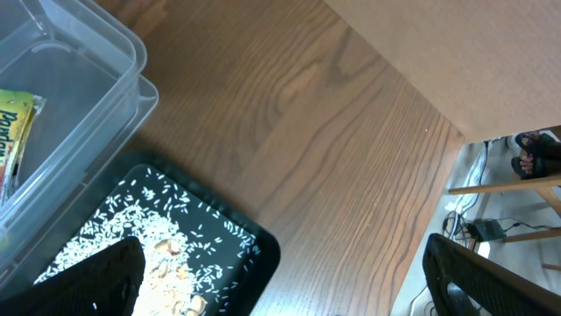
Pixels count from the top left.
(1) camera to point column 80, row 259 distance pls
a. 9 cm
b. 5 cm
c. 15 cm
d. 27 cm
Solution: d. 27 cm
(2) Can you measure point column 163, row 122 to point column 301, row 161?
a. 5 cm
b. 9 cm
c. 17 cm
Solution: c. 17 cm
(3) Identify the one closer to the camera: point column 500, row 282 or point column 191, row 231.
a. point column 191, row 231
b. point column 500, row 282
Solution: b. point column 500, row 282
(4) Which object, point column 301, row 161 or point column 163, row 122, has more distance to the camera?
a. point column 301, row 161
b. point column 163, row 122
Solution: a. point column 301, row 161
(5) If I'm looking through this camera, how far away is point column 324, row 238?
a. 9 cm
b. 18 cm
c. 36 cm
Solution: c. 36 cm
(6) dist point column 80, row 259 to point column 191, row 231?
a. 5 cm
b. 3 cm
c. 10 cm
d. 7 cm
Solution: c. 10 cm
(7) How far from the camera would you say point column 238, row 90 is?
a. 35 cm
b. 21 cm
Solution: a. 35 cm
